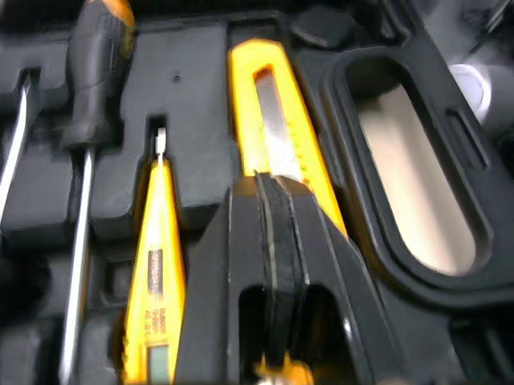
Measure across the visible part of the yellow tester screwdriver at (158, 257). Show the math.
Real span ≈ 1.4 cm
Edges: (137, 255), (182, 261)
Span in the image = √((182 - 137)² + (261 - 255)²) = 45 px
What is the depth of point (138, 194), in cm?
10.5
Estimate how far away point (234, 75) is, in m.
0.129
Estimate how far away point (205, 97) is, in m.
0.126
